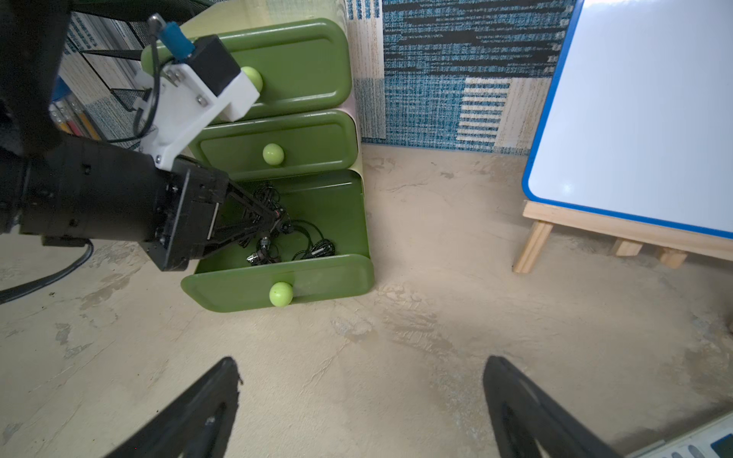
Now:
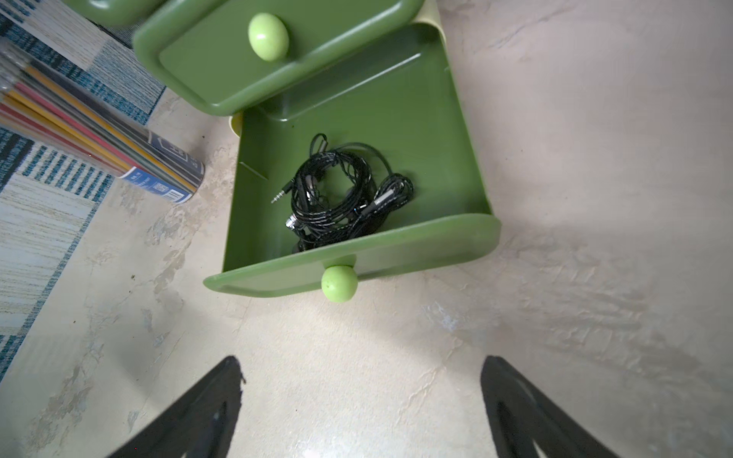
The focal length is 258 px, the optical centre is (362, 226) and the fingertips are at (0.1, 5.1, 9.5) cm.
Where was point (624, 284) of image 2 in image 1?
[429, 311]
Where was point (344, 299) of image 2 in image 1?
[284, 305]
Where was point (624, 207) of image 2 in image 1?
[434, 276]
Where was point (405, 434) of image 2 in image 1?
[305, 400]
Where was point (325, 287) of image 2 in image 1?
[273, 294]
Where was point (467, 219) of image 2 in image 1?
[355, 258]
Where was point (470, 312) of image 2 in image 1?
[357, 324]
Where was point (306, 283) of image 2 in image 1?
[251, 301]
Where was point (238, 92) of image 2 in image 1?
[241, 173]
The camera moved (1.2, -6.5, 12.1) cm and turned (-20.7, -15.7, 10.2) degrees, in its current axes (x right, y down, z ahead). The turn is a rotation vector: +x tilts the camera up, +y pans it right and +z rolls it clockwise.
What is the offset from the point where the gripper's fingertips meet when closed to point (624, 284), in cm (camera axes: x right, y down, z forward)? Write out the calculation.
In image 1: (429, 311)
Lens distortion: small
Corrected for the turn = (429, 311) rotated by (20.7, 15.7, -10.2) degrees = (515, 198)
Shift in x = 515 − 624 = -109 px
Pixels from centre = 515 − 362 = 153 px
Depth = (focal length × move right − pixels from centre × move ahead) ÷ shift = (258 × 1.2 − 153 × 12.1) ÷ (-109) = (309.6 − 1851.3) ÷ (-109) = -1541.7 ÷ (-109) = 14.1 cm
Right of the camera ≈ 14.4 cm
Down from the camera ≈ 3.0 cm
Offset = (right, down, depth) − fingertips = (14.4, 3.0, 14.1) − (0.1, 5.1, 9.5) = (14.3, -2.1, 4.6) cm
Would the fingertips close on that exact spot? no
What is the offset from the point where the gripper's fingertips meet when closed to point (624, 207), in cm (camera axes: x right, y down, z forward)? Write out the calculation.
In image 1: (434, 276)
Lens distortion: small
Corrected for the turn = (434, 276) rotated by (20.7, 15.7, -10.2) degrees = (520, 159)
Shift in x = 520 − 624 = -104 px
Pixels from centre = 520 − 362 = 158 px
Depth = (focal length × move right − pixels from centre × move ahead) ÷ shift = (258 × 1.2 − 158 × 12.1) ÷ (-104) = (309.6 − 1911.8) ÷ (-104) = -1602.2 ÷ (-104) = 15.4 cm
Right of the camera = (x − centre x) × depth ÷ focal length = (624 − 362) × 15.4 ÷ 258 = 15.6 cm
Down from the camera = (y − centre y) × depth ÷ focal length = (207 − 226) × 15.4 ÷ 258 = -1.1 cm
Offset = (right, down, depth) − fingertips = (15.6, -1.1, 15.4) − (0.1, 5.1, 9.5) = (15.5, -6.2, 5.9) cm
Would the fingertips close on that exact spot? no
